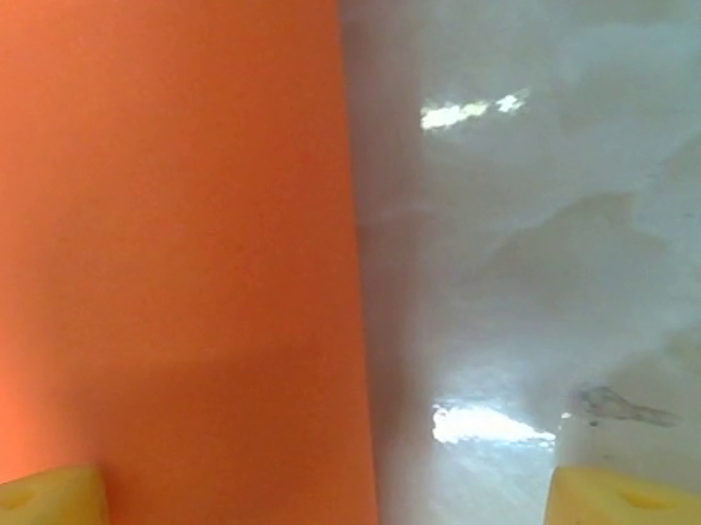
Kindly provide the distance between point (409, 24) and point (475, 155). Answer in cm.
2.0 cm

does the camera sit more than 23 cm from point (409, 24)
Answer yes or no.
no

Please determine how far apart point (652, 299) and point (148, 491) are. Answer in cm.
7.7 cm

Quick check: how far is point (693, 79) from point (695, 391), in cm?
4.2 cm

Need depth of point (475, 155) from the camera. Answer in cm.
9.5 cm

How far does the camera sit from point (693, 79), in cm?
8.3 cm

Can you tell how far point (148, 491) is from the camera, in cm?
10.0 cm

